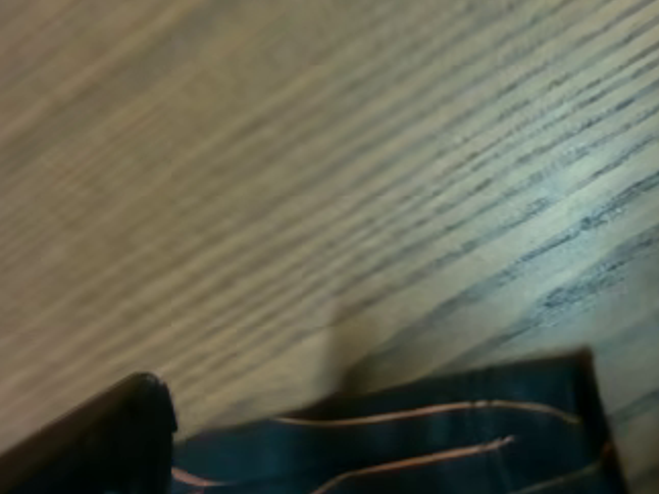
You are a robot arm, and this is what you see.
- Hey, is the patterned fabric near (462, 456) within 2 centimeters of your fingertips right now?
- Nope.
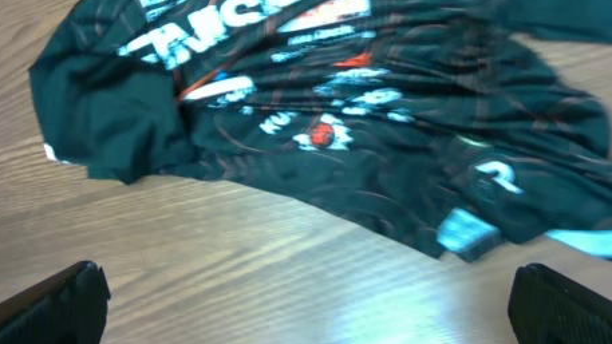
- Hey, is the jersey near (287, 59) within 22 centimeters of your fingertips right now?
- Nope.
